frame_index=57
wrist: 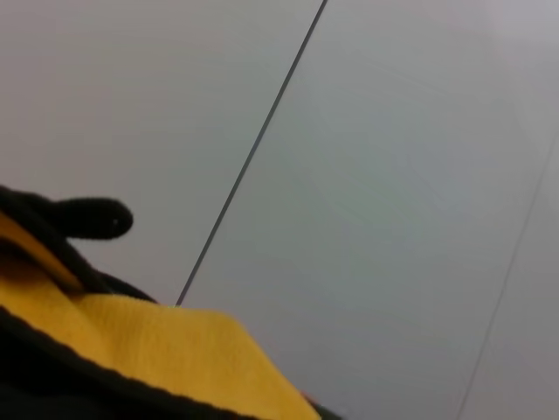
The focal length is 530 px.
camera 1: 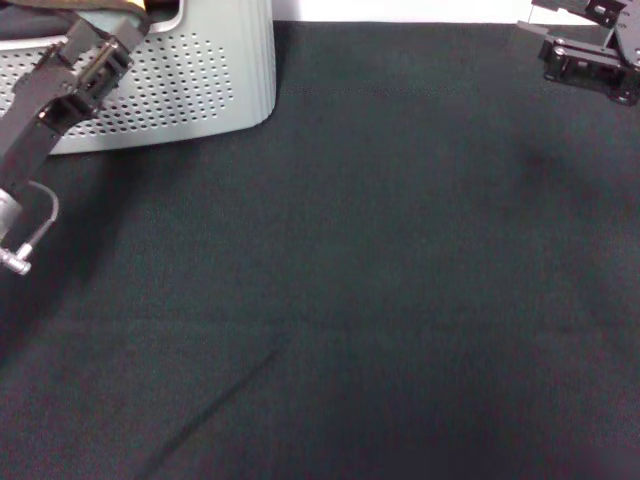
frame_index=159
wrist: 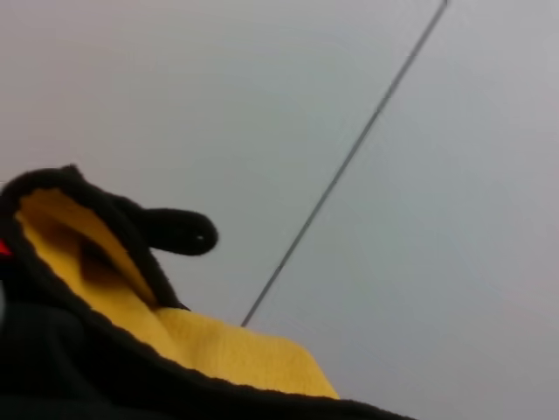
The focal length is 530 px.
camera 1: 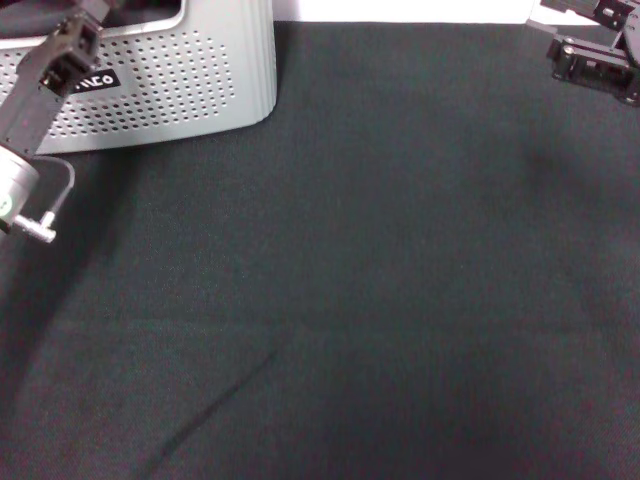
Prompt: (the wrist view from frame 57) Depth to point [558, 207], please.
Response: Along the camera's viewing axis, point [558, 207] is 68.5 centimeters out.

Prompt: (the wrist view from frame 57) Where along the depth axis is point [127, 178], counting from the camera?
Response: Point [127, 178] lies at roughly 39.8 centimeters from the camera.

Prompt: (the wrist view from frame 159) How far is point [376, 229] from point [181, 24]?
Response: The real-world distance between point [376, 229] and point [181, 24] is approximately 23.2 centimeters.

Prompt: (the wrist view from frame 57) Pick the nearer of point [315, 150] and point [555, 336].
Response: Comparing point [315, 150] and point [555, 336], the smaller distance from the camera belongs to point [315, 150].

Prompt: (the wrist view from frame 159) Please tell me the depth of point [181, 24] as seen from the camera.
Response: Relative to the camera, point [181, 24] sits at a depth of 38.6 centimeters.

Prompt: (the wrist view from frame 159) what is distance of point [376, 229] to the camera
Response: The distance between the lens and point [376, 229] is 46.8 centimeters.

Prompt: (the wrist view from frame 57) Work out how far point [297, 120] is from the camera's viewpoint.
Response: From the lens, point [297, 120] is about 47.6 centimeters away.

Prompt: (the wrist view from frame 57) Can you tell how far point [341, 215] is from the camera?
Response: From where the picture was taken, point [341, 215] is about 51.4 centimeters away.

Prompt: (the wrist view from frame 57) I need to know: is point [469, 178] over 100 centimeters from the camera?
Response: Nope

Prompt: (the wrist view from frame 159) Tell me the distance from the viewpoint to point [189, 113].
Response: Judging by eye, point [189, 113] is 38.8 centimeters from the camera.

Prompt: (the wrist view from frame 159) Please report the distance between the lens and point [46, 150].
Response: Relative to the camera, point [46, 150] sits at a depth of 35.3 centimeters.

